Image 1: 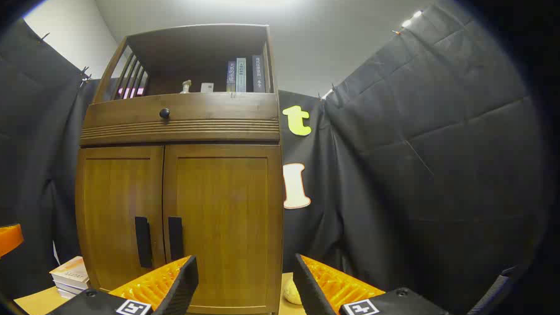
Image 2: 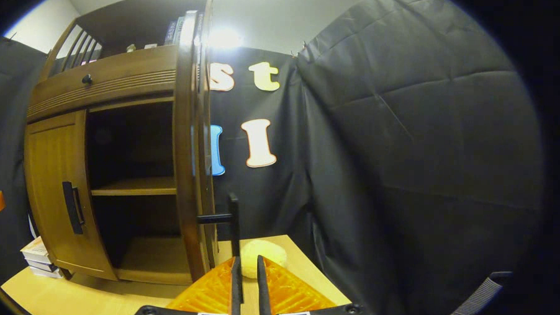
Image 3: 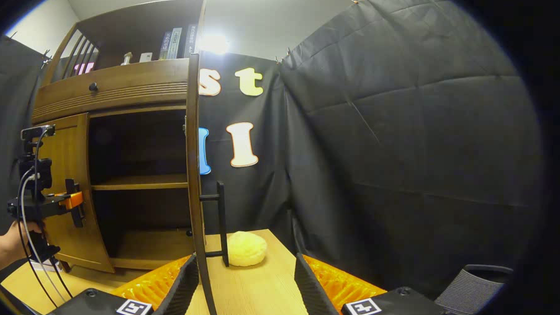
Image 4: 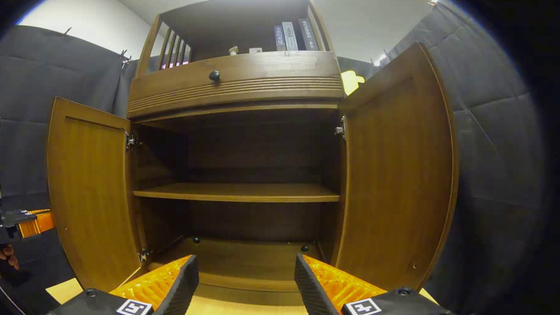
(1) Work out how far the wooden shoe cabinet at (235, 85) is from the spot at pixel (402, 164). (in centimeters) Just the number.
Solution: 36.0
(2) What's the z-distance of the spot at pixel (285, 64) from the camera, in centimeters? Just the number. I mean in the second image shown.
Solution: 129.0
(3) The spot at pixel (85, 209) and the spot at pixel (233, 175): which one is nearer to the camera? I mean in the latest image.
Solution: spot at pixel (85, 209)
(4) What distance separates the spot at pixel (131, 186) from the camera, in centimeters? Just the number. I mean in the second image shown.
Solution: 35.5
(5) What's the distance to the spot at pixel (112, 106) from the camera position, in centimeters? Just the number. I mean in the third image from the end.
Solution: 30.0
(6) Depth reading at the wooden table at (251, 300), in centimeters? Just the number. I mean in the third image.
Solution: 41.1
